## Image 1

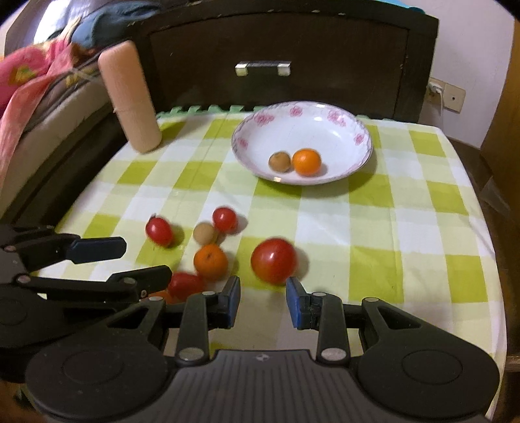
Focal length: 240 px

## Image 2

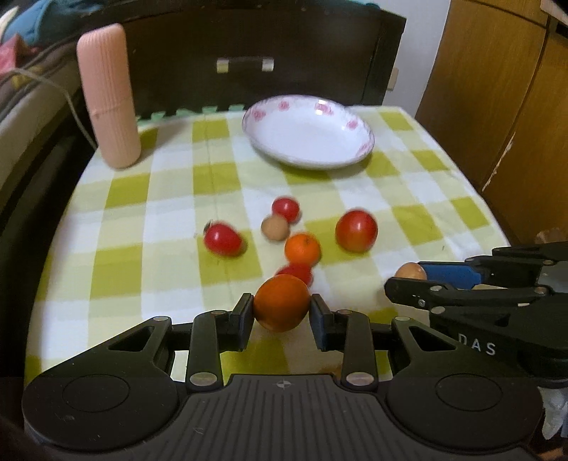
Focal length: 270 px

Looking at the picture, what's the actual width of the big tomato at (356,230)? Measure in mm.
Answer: The real-world width of the big tomato at (356,230) is close to 42 millimetres.
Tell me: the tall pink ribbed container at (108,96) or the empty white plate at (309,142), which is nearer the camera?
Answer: Comparing the tall pink ribbed container at (108,96) and the empty white plate at (309,142), the smaller distance from the camera belongs to the tall pink ribbed container.
